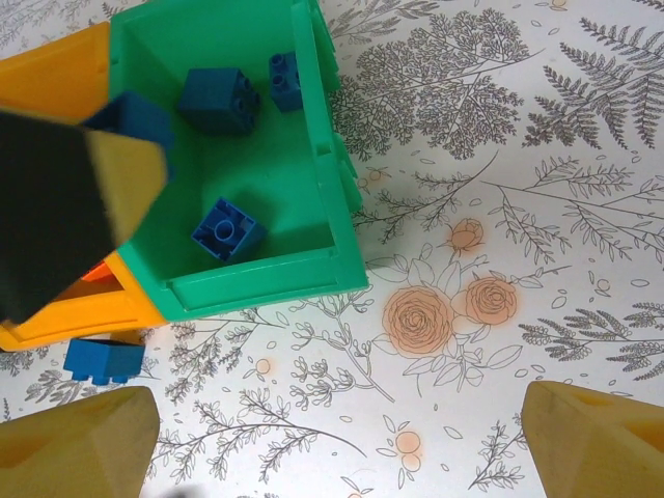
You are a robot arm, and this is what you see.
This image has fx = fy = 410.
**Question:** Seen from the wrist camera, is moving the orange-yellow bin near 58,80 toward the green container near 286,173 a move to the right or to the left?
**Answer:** right

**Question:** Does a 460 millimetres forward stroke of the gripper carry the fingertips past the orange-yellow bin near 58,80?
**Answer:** yes

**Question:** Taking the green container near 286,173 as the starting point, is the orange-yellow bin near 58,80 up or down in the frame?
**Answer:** up

